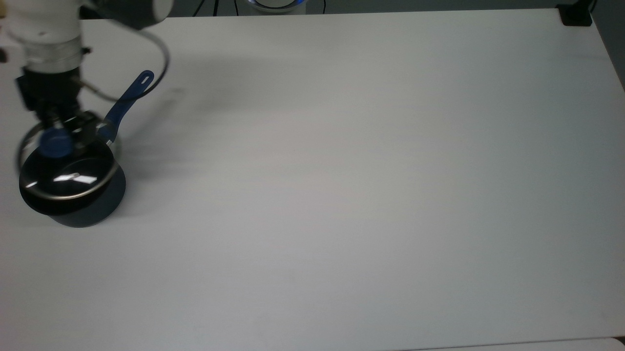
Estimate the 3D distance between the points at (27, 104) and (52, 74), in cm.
13.4
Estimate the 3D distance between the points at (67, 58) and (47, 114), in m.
0.17
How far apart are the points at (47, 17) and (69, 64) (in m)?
0.07
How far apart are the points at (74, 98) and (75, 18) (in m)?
0.13
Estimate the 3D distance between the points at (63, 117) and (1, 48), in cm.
13.2
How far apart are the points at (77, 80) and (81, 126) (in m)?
0.07
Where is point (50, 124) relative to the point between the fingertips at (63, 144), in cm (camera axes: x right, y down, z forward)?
-1.6, -3.2, -1.0
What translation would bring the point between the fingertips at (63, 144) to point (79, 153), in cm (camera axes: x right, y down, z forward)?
3.8, 1.6, -1.9
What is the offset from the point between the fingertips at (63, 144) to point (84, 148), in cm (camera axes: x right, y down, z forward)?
4.3, 0.8, -1.6
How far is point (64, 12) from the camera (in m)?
0.54
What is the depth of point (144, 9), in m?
0.58
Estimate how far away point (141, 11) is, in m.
0.58
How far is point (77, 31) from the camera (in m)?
0.58
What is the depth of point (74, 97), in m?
0.64
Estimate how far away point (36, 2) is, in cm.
50.9
